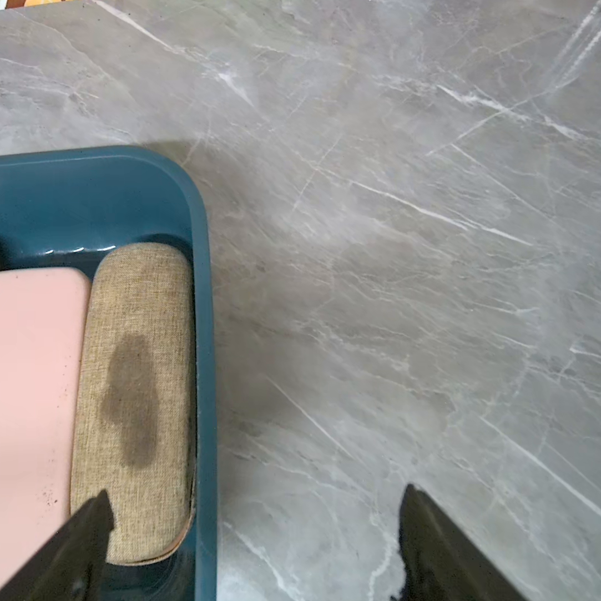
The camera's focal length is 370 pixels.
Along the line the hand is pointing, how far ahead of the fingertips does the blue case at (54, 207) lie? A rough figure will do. 17 centimeters
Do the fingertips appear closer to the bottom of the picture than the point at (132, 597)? No
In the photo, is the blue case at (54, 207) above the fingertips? Yes
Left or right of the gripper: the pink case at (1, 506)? Left
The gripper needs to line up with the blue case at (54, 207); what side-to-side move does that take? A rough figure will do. Left: 12 centimeters
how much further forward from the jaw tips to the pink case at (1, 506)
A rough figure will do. 6 centimeters
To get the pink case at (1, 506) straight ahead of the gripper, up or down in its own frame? Down
